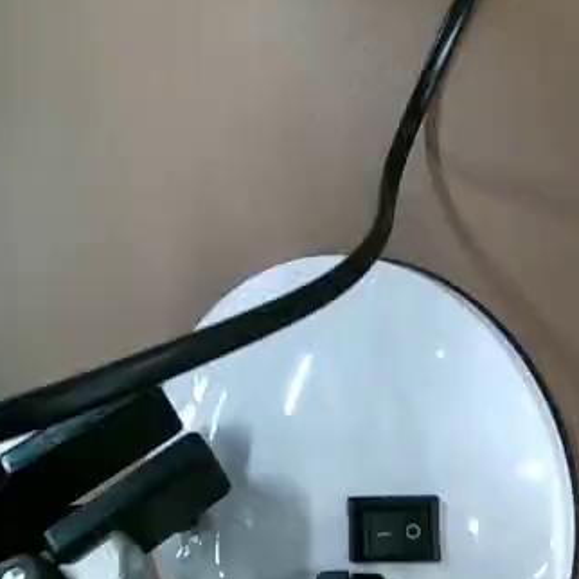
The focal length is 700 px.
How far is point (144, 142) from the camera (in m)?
0.24
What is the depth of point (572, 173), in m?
0.17
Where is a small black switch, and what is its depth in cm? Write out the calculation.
Location: (389, 527)
Edge pixels: (394, 497), (394, 561)
Span in pixels = 561 − 497 = 64 px
True span ≈ 1.6 cm
Depth = focal length × true span / span in pixels = 700 × 1.6 / 64 = 17.5 cm
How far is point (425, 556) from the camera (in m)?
0.17
